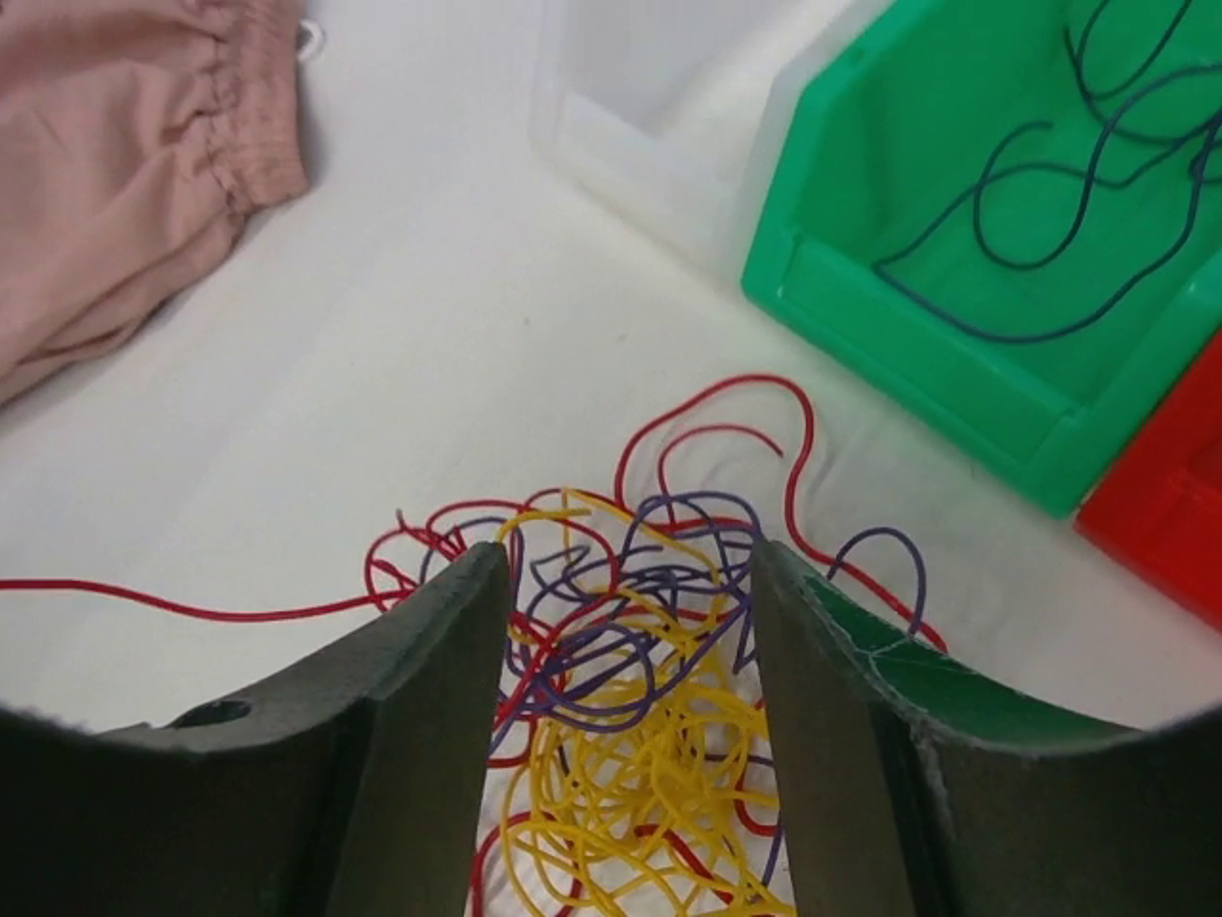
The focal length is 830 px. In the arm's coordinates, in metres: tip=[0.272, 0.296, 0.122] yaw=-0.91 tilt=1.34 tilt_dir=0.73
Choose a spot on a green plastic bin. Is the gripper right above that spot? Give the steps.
Green plastic bin: pixel (955, 71)
Going straight down, the gripper lands at: (747, 672)
Gap right in the image ≈ 0.085 m
Gap up in the image ≈ 0.163 m
Image right, in the arm's axes = (cos(yaw), sin(yaw)) = (cos(-0.91), sin(-0.91)) = (0.614, -0.790)
Image up, in the arm's axes = (-sin(yaw), cos(yaw)) = (0.790, 0.614)
Move = gap right × image right + gap up × image up = 0.085 × (0.614, -0.790) + 0.163 × (0.790, 0.614) = (0.181, 0.033) m
New position = tip + move = (0.272, 0.296) + (0.181, 0.033) = (0.453, 0.329) m
Length of the move = √(0.181² + 0.033²) = 0.184 m
Lined up (within 0.02 m)? 0.184 ≥ 0.02, so no
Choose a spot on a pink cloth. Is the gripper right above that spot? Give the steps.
Pink cloth: pixel (56, 170)
Going straight down, the gripper lands at: (747, 672)
Gap right in the image ≈ -0.315 m
Gap up in the image ≈ 0.251 m
Image right, in the arm's axes = (cos(yaw), sin(yaw)) = (cos(-0.91), sin(-0.91)) = (0.614, -0.790)
Image up, in the arm's axes = (-sin(yaw), cos(yaw)) = (0.790, 0.614)
Move = gap right × image right + gap up × image up = -0.315 × (0.614, -0.790) + 0.251 × (0.790, 0.614) = (0.005, 0.403) m
New position = tip + move = (0.272, 0.296) + (0.005, 0.403) = (0.277, 0.699) m
Length of the move = √(0.005² + 0.403²) = 0.403 m
Lined up (within 0.02 m)? 0.403 ≥ 0.02, so no
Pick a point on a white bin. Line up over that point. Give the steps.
White bin: pixel (674, 77)
Going straight down, the gripper lands at: (747, 672)
Gap right in the image ≈ -0.013 m
Gap up in the image ≈ 0.243 m
Image right, in the arm's axes = (cos(yaw), sin(yaw)) = (cos(-0.91), sin(-0.91)) = (0.614, -0.790)
Image up, in the arm's axes = (-sin(yaw), cos(yaw)) = (0.790, 0.614)
Move = gap right × image right + gap up × image up = -0.013 × (0.614, -0.790) + 0.243 × (0.790, 0.614) = (0.184, 0.159) m
New position = tip + move = (0.272, 0.296) + (0.184, 0.159) = (0.456, 0.455) m
Length of the move = √(0.184² + 0.159²) = 0.243 m
Lined up before moving (within 0.02 m)? 0.243 ≥ 0.02, so no
